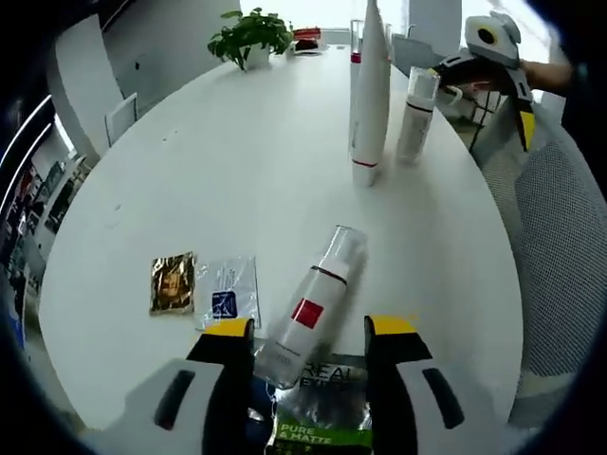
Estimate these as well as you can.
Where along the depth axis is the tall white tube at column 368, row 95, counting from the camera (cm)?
11.9
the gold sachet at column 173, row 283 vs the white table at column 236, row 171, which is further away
white table
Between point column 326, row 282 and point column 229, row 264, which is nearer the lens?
point column 326, row 282
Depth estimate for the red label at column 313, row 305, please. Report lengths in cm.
11.7
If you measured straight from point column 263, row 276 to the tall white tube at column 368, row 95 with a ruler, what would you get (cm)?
16.6
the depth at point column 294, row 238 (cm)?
18.1
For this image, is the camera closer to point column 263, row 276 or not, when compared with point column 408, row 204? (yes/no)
Yes
